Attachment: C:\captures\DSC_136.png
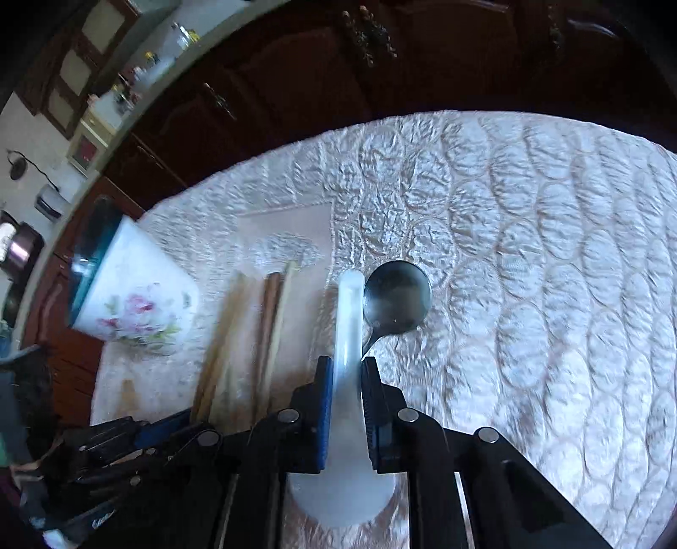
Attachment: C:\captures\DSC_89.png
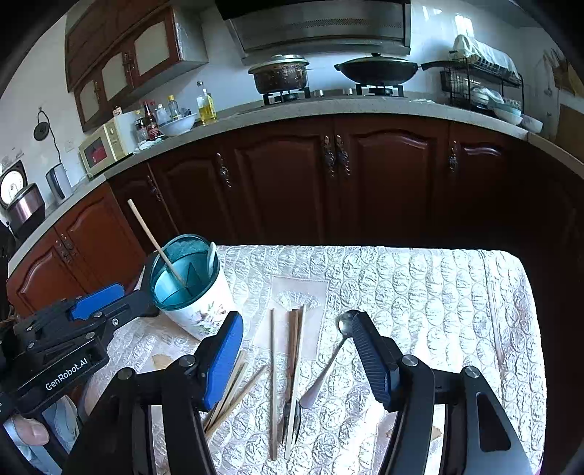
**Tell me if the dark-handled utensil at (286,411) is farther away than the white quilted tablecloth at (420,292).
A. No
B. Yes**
A.

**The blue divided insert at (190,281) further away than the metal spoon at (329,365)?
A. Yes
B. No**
A.

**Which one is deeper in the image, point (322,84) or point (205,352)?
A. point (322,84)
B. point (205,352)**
A.

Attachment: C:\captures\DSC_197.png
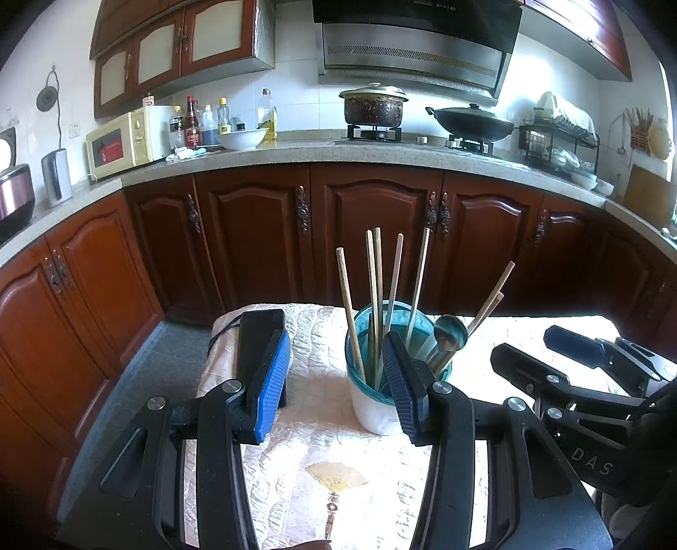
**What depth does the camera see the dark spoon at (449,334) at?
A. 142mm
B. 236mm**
B.

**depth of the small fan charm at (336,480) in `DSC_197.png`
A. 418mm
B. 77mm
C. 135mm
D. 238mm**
D.

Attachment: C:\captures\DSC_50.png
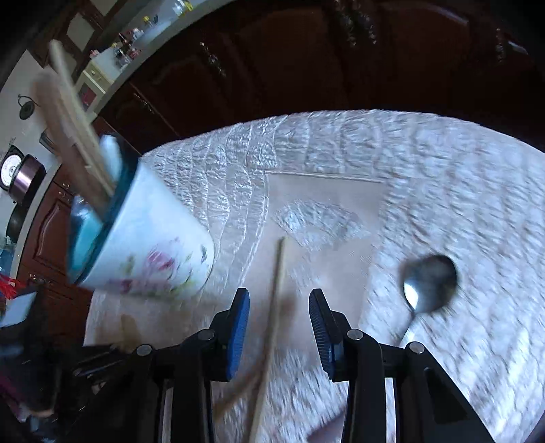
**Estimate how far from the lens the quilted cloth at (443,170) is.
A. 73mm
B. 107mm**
B.

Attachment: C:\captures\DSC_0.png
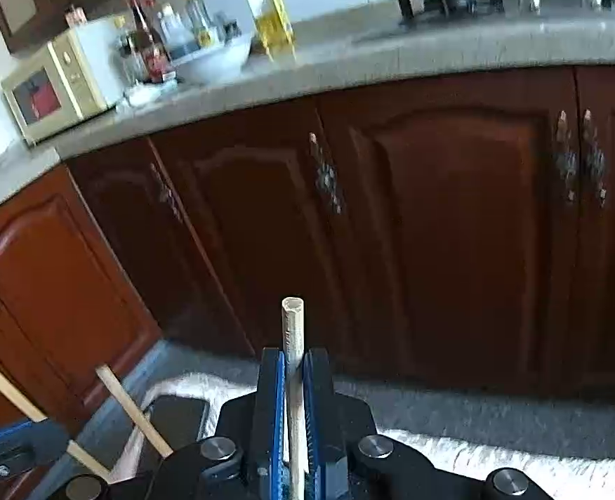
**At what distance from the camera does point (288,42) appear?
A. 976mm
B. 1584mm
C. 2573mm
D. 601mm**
A.

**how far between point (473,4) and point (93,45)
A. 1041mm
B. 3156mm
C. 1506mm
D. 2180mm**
A.

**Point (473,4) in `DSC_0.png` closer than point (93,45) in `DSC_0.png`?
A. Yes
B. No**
A.

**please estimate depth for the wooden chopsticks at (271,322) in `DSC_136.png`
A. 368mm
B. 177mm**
B.

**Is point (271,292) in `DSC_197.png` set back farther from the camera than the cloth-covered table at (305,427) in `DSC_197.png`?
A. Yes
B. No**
A.

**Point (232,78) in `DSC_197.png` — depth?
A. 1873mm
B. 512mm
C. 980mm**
C.

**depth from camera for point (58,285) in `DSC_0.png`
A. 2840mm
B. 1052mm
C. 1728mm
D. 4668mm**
B.

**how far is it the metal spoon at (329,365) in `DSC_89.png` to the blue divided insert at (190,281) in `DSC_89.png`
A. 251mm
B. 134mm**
A.

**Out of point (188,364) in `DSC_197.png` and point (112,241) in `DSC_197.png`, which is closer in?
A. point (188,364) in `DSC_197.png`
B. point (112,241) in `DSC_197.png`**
B.

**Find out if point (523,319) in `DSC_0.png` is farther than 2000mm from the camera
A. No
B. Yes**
A.

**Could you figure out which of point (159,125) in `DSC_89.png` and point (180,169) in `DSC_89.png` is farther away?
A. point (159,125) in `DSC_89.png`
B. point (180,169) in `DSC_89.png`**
A.

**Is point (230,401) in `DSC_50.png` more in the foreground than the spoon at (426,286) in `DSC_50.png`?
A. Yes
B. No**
B.

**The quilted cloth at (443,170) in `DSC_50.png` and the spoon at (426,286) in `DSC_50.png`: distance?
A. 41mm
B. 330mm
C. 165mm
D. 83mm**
D.

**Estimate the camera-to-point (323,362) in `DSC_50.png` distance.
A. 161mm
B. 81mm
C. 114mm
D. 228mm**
B.

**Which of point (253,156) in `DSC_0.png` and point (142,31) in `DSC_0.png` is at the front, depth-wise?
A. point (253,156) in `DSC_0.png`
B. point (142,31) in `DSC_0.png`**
A.

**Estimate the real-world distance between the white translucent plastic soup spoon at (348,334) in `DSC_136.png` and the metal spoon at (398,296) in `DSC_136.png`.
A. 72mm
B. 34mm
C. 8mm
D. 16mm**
B.

